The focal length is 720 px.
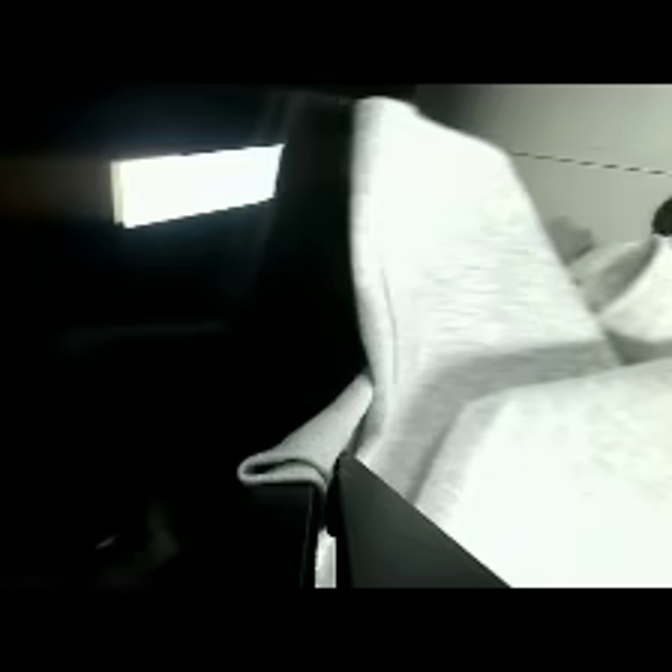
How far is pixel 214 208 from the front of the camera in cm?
18.1

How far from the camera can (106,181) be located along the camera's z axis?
15.9 cm

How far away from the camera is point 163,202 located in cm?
17.0

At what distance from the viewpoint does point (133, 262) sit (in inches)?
6.66

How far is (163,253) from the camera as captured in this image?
0.571 feet

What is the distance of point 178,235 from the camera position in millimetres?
176

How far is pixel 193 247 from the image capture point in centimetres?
18.0

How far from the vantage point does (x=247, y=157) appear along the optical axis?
0.18 meters

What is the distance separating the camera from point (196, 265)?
18.2 centimetres
